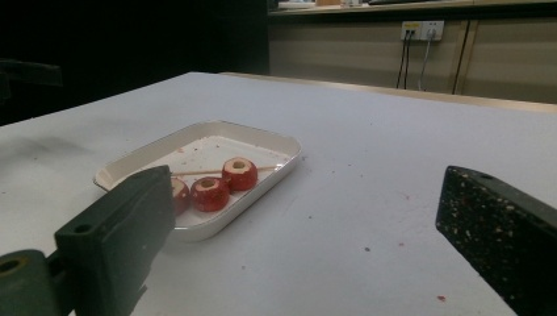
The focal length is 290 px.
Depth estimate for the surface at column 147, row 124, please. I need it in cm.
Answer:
about 40.6 cm
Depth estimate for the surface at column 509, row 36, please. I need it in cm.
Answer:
about 112.8 cm
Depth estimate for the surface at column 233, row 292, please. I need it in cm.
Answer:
about 15.8 cm
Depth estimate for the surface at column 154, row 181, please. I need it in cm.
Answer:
about 7.8 cm
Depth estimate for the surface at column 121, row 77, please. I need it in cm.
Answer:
about 106.6 cm
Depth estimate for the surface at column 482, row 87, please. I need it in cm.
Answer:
about 124.5 cm
